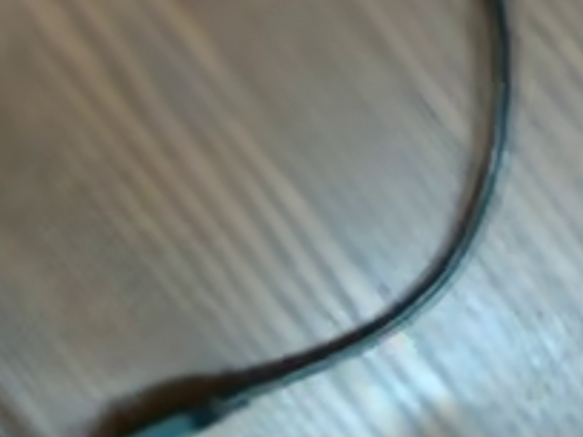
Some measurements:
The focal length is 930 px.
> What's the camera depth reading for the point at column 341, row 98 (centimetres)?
23.7
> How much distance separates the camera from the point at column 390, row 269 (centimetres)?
24.2
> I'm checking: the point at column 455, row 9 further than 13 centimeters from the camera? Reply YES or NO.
YES
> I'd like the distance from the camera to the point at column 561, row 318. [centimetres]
24.7
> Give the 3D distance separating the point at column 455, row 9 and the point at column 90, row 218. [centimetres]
10.6
